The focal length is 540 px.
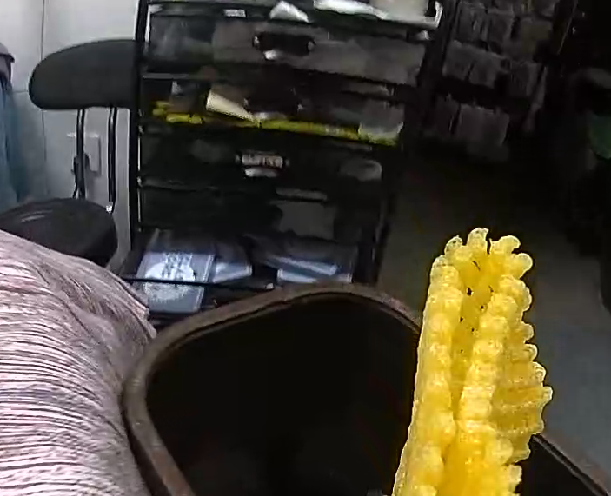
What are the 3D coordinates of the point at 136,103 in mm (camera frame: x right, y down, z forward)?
(-211, -182, 619)

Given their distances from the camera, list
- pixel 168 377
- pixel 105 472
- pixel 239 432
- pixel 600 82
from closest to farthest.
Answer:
pixel 105 472
pixel 168 377
pixel 239 432
pixel 600 82

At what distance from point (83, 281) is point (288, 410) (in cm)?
19.2

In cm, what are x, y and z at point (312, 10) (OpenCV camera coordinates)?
(-0.5, -26.5, 55.6)

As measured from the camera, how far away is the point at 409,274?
5.649ft

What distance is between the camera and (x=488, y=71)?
256.2 centimetres

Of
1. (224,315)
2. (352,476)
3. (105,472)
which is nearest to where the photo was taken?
(105,472)

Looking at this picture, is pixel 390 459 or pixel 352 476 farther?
pixel 352 476

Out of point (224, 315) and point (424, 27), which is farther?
point (424, 27)

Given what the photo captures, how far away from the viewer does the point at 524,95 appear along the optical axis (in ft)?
8.49

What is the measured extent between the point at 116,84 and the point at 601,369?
144.3 cm

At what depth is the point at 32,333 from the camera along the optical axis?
0.789 ft

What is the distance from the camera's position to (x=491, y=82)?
101.70 inches

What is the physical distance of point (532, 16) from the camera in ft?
7.80

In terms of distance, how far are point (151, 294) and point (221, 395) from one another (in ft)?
1.11

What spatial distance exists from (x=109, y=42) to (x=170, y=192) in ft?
1.35

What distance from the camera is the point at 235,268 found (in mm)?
735

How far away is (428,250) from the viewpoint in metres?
1.89

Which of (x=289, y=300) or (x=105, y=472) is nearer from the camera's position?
(x=105, y=472)

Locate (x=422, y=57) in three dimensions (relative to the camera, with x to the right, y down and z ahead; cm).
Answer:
(12.2, -22.3, 57.9)

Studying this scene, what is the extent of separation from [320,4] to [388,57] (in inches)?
3.98

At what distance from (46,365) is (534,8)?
2768 millimetres

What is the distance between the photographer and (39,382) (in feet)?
0.71
